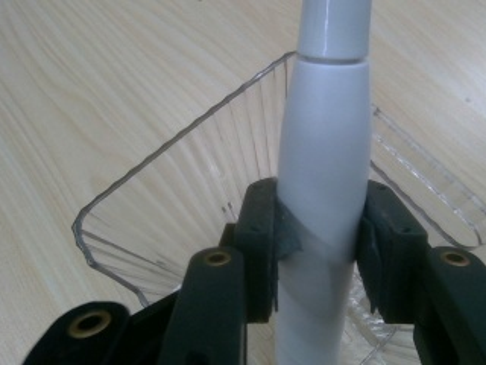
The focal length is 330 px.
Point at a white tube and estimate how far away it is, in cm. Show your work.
Position in the image: (324, 154)
Edge pixels: (278, 179), (366, 185)
Apparent size = √((366 - 278)² + (185 - 179)²) = 88 px
Real size ≈ 2.3 cm
Distance = focal length · real size / apparent size = 330 · 2.3 / 88 = 8.6 cm
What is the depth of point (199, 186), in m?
0.212
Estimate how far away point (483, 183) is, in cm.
21.9
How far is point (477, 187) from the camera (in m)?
0.218
